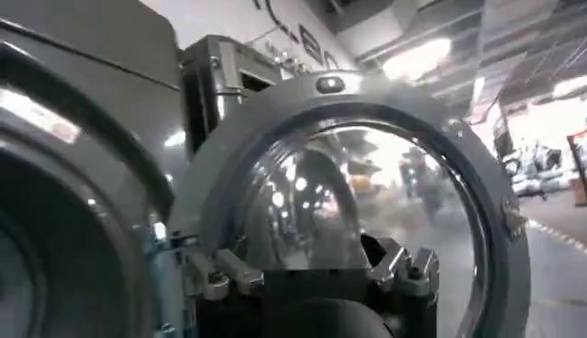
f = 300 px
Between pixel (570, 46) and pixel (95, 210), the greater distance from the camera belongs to pixel (570, 46).
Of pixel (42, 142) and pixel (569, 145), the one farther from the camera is pixel (569, 145).
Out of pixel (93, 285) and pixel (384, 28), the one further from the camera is pixel (384, 28).
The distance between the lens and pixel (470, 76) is 5.9 m.
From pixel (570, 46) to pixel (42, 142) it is 7.5 m.
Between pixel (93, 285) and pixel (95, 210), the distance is 0.1 m.
